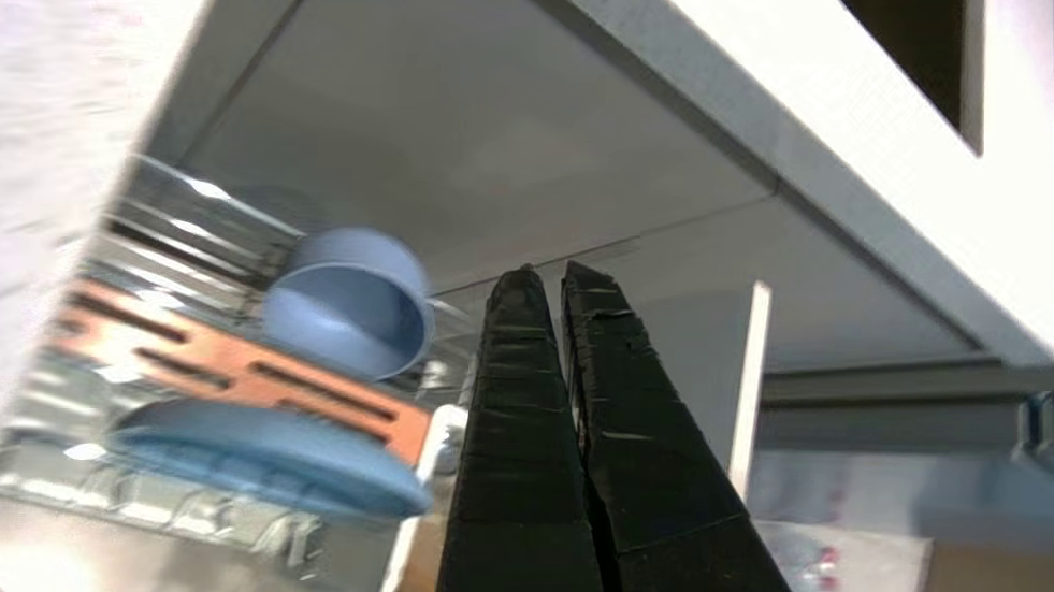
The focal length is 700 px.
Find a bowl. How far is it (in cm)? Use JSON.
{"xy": [347, 299], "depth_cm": 47.4}
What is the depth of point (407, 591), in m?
0.462
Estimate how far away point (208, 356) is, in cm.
41.2
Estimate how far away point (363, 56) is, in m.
0.409
